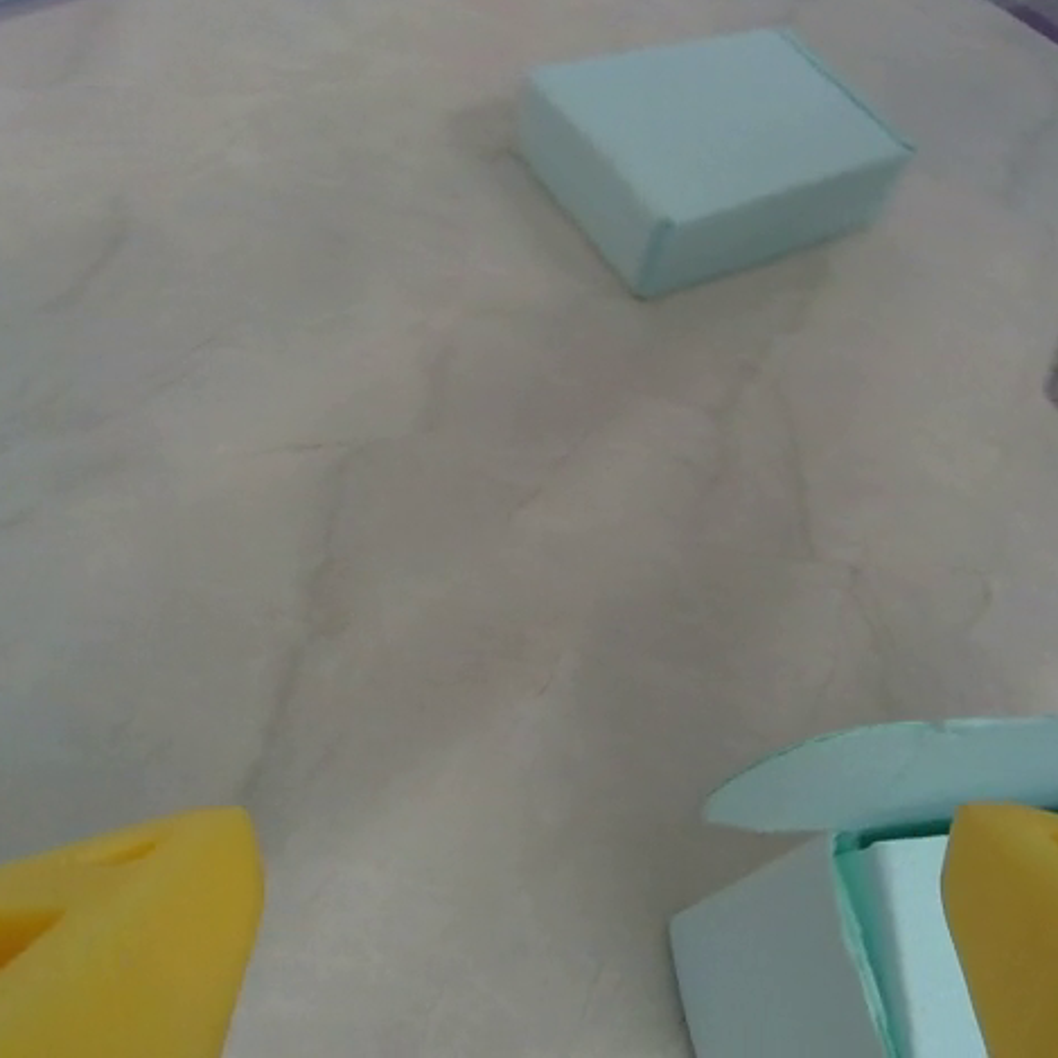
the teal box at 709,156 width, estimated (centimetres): 11.0
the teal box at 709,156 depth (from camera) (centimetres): 37.2
